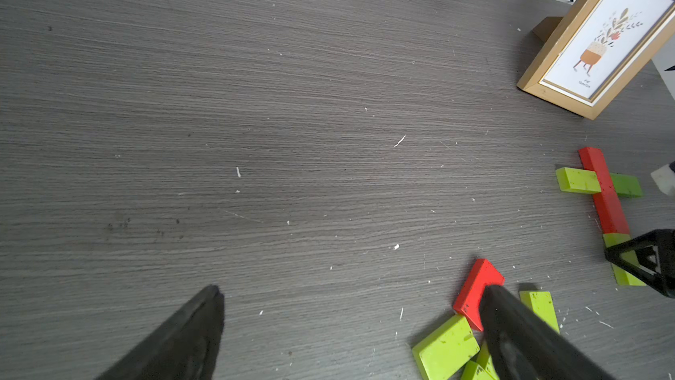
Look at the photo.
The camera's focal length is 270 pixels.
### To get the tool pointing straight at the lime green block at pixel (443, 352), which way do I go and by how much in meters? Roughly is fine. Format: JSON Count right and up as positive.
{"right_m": 0.09, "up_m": -0.18}

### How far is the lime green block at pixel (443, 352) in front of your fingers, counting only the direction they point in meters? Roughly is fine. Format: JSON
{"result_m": 0.08}

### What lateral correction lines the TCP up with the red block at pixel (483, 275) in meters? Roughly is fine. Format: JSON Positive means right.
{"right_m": 0.14}

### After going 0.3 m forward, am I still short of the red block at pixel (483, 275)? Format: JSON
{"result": false}

